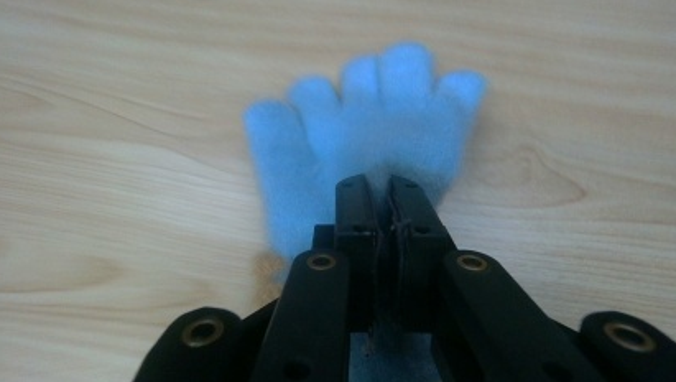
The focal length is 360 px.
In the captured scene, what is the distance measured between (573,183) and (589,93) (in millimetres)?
45

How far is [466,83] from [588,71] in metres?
0.065

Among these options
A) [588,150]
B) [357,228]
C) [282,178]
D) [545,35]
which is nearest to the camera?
[357,228]

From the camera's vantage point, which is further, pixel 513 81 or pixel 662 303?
pixel 513 81

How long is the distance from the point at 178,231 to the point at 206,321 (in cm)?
8.6

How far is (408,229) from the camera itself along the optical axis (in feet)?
0.259

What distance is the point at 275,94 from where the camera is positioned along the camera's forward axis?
0.523 feet

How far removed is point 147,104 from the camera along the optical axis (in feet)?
0.529

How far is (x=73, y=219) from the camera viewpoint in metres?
0.141

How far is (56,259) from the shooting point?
0.135 m

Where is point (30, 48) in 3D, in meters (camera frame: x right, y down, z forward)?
(-0.154, -0.071, 0.179)

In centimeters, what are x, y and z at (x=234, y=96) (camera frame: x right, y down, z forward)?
(-4.6, -4.2, 16.0)

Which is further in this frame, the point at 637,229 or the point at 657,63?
the point at 657,63

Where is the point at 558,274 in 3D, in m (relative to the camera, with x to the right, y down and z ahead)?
(0.077, 0.029, 0.123)

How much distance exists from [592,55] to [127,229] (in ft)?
0.694

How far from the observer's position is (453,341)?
6.8 centimetres

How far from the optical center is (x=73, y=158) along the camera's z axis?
0.498 feet

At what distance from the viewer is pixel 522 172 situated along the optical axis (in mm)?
139

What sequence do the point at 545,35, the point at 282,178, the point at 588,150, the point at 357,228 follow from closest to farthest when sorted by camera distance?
the point at 357,228
the point at 282,178
the point at 588,150
the point at 545,35

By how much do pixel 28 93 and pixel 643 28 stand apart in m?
0.288

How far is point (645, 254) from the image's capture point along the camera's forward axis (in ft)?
0.407

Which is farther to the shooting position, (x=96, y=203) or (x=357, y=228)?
(x=96, y=203)

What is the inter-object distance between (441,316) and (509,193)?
0.263ft
